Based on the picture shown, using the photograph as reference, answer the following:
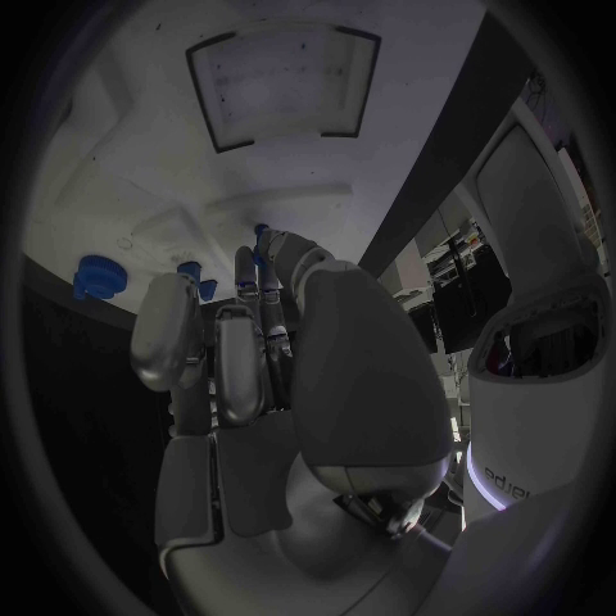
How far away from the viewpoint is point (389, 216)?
156 mm

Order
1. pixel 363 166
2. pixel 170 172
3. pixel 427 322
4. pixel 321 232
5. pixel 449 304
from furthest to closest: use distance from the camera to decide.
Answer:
1. pixel 427 322
2. pixel 449 304
3. pixel 321 232
4. pixel 363 166
5. pixel 170 172

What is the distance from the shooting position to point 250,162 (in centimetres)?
8.7

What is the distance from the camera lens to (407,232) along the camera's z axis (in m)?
0.19

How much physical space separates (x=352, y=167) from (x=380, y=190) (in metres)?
0.04

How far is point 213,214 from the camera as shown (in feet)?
0.35

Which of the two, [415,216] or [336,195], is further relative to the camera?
[415,216]

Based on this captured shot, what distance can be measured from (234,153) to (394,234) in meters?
0.19

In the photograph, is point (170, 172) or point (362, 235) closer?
point (170, 172)

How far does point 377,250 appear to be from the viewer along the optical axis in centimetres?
22.1

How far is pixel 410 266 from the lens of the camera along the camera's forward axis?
128.2 centimetres

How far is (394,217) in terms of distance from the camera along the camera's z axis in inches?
6.24

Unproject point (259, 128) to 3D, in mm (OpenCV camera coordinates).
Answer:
(-19, -61, 57)

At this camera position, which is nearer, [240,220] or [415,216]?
[240,220]

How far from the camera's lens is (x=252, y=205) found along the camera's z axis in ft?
0.36

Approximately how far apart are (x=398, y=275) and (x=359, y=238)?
1254 millimetres

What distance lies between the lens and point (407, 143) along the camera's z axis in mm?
84

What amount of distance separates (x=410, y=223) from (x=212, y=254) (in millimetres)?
218

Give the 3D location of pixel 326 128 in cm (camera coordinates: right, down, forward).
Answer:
(1.0, -6.5, 6.2)

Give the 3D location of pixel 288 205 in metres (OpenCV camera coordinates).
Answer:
(-0.011, -0.059, 0.117)

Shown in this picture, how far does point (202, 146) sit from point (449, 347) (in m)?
1.27

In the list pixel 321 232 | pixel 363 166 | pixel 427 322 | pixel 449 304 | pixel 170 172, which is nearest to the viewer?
pixel 170 172

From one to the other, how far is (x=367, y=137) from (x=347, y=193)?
3.8 cm
